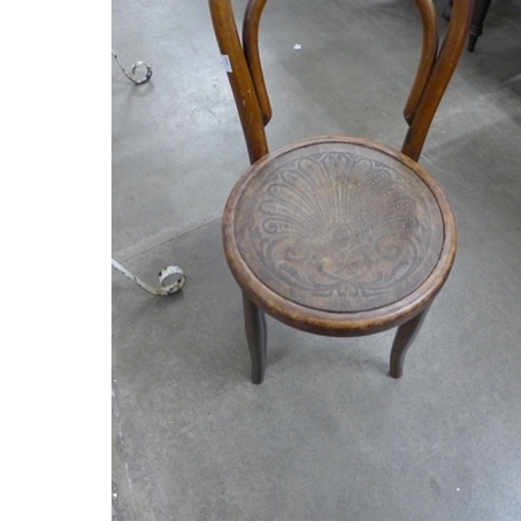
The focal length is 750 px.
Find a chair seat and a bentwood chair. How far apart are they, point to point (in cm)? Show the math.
Chair seat: at (339, 237), depth ≈ 102.7 cm
Bentwood chair: at (339, 187), depth ≈ 108.9 cm
Offset across the image ≈ 6.8 cm
Depth offset = 108.9 − 102.7 = 6.2 cm
Distance = √(offset across the image² + depth offset²) = √(6.8² + 6.2²) = 9.2 cm
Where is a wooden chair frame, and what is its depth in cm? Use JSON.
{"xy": [261, 106], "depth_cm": 110.1}
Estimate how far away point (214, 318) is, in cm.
134.8
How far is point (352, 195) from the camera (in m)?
1.08
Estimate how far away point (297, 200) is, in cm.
106.6
